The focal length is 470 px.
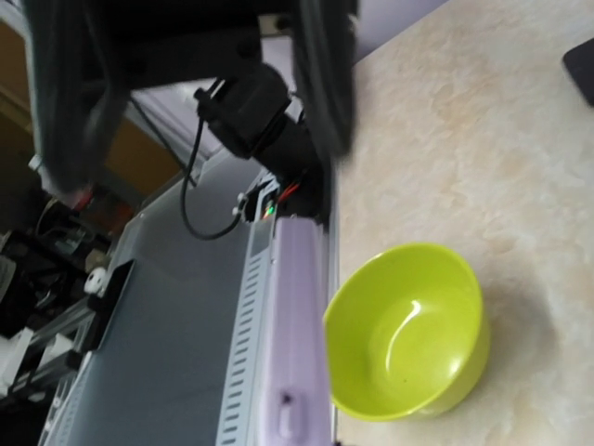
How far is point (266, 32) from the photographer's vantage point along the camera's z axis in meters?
0.16

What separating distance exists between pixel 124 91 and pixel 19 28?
2.126ft

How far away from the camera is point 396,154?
1.467 feet

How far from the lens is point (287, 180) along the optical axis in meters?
0.53

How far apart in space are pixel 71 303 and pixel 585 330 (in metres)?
3.81

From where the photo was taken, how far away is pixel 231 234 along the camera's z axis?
23.14 inches

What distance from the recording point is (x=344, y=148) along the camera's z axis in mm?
95

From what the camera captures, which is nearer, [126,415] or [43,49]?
[43,49]

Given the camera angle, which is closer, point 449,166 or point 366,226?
point 449,166

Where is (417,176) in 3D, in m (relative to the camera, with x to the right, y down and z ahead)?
(0.110, -0.041, 0.408)

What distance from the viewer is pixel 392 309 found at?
321 mm

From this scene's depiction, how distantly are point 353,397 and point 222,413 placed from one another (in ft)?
0.57

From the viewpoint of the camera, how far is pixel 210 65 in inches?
6.10

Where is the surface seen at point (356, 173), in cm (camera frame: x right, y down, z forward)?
(6.5, -5.1, 47.6)

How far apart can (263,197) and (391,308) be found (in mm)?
299

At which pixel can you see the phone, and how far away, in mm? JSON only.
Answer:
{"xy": [583, 72], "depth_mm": 316}

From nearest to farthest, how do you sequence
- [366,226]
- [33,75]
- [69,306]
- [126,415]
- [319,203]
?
1. [33,75]
2. [366,226]
3. [319,203]
4. [126,415]
5. [69,306]

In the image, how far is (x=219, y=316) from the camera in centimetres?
49.8
